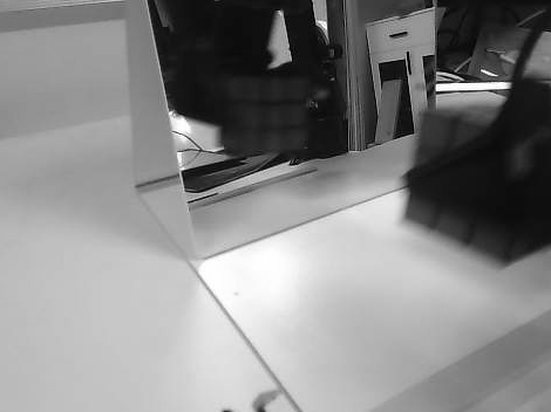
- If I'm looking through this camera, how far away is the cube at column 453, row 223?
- Its depth is about 21.7 cm.
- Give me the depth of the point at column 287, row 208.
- Looks like 36.3 cm.
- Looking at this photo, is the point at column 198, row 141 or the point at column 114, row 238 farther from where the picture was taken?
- The point at column 198, row 141 is further.
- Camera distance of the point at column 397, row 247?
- About 32.4 cm.
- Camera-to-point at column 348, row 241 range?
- It's about 33.1 cm away.
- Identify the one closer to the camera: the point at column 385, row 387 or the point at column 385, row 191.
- The point at column 385, row 387 is in front.
